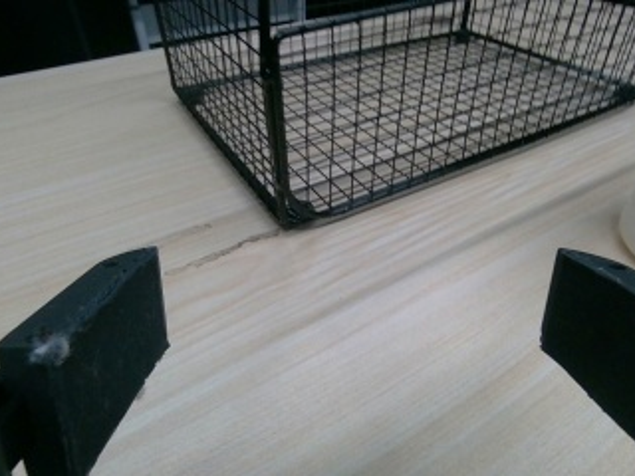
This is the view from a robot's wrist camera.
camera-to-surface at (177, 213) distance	23.6 cm
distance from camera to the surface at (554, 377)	16.0 cm
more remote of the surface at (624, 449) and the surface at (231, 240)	The surface at (231, 240)
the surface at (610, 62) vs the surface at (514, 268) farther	The surface at (610, 62)
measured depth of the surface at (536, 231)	22.4 cm
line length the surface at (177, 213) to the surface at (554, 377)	19.3 cm
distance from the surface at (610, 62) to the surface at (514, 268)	32.8 cm
